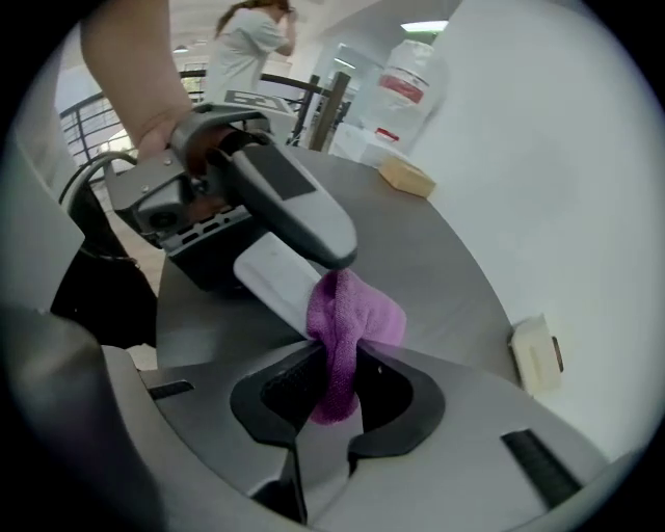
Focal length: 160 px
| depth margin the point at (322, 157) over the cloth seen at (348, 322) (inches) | 14 |
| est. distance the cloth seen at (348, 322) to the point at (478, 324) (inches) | 15 |
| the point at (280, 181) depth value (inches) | 3 |
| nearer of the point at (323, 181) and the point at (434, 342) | point at (434, 342) |
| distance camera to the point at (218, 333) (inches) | 5 |
